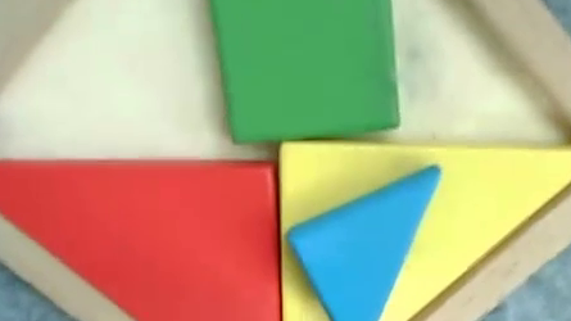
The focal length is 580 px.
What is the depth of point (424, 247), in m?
0.131
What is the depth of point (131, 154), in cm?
13.0
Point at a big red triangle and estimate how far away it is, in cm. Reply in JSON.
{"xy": [153, 254], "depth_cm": 13.0}
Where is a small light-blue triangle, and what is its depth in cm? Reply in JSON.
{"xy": [363, 254], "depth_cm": 12.7}
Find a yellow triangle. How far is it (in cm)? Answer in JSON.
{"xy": [504, 189], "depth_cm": 12.7}
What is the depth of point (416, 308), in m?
0.136
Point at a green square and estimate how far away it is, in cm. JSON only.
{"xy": [303, 40], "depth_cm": 11.6}
